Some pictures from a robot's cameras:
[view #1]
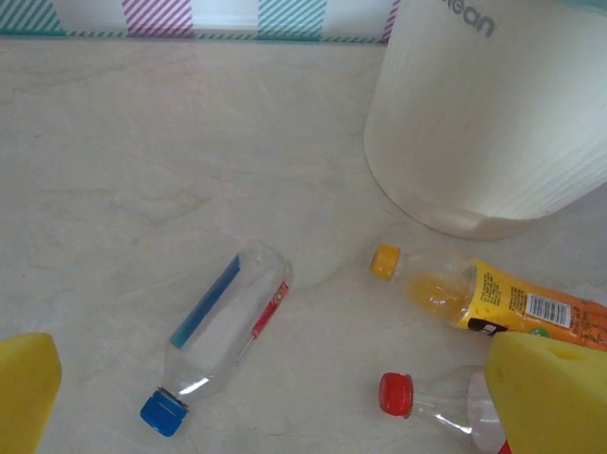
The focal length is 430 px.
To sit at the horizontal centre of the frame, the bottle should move right.
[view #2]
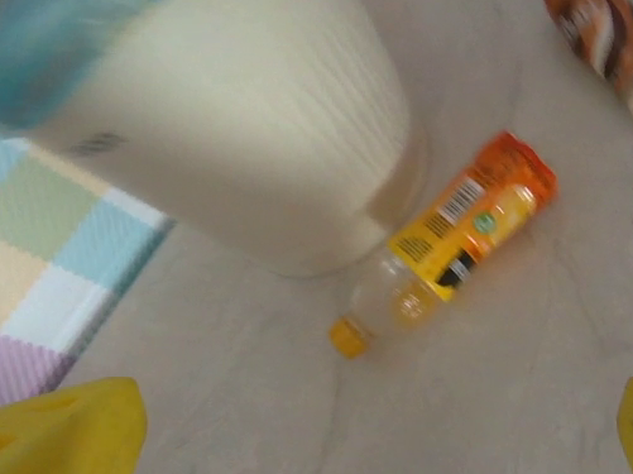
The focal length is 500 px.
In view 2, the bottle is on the right.
